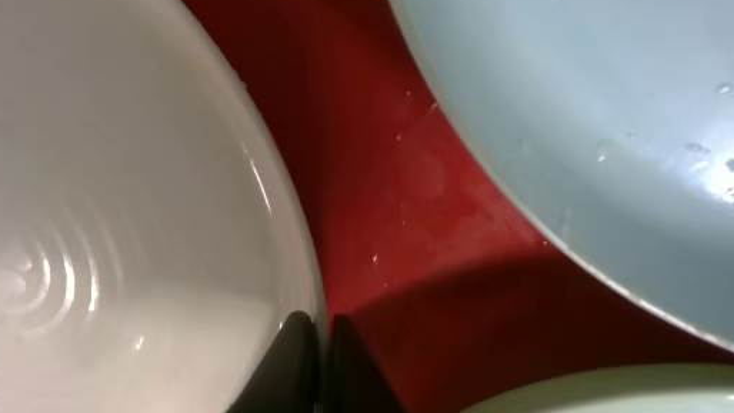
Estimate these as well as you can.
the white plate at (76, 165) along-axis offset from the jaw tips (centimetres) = 2.4
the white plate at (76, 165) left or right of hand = left
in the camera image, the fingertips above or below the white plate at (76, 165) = below
